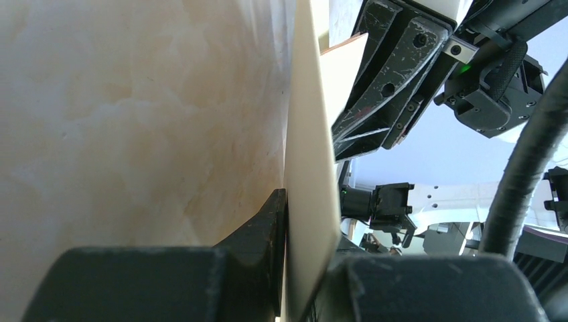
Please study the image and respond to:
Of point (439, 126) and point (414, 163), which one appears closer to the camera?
point (439, 126)

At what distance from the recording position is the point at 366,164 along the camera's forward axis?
0.890 metres

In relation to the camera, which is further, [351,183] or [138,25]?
[351,183]

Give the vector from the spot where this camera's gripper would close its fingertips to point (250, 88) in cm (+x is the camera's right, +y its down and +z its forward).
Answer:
(-2.3, -6.3, 2.4)

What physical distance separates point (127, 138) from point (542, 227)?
1.674ft

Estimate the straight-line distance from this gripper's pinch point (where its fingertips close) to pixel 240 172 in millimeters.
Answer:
43

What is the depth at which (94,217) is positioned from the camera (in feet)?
0.290

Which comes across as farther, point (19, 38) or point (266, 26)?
point (266, 26)

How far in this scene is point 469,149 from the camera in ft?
2.491

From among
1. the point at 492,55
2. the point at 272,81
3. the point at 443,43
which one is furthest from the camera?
the point at 492,55

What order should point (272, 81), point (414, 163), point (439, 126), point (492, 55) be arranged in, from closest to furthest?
point (272, 81), point (492, 55), point (439, 126), point (414, 163)

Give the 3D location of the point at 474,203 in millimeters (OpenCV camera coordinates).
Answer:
(295, 67, 455)

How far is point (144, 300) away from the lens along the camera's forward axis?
3.2cm

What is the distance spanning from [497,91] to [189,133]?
260mm

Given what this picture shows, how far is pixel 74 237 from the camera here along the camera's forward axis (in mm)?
83

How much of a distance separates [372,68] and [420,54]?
31mm

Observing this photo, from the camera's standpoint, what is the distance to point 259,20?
0.170 m

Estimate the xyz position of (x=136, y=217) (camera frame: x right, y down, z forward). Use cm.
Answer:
(-5.5, 2.1, 10.5)

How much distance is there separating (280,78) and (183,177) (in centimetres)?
12.0

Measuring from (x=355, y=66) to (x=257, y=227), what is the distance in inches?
4.78

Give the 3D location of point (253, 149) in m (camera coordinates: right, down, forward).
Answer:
(-0.023, -0.007, 0.191)

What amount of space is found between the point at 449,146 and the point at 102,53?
2.780 feet

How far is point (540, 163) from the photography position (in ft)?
0.224

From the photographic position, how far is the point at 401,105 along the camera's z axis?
0.205 m

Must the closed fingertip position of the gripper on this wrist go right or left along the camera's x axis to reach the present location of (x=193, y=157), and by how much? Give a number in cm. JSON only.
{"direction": "left", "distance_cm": 4.3}

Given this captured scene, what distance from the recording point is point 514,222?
7.4 centimetres

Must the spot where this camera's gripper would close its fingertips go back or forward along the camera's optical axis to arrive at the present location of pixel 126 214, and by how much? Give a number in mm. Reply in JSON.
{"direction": "back", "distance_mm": 49}
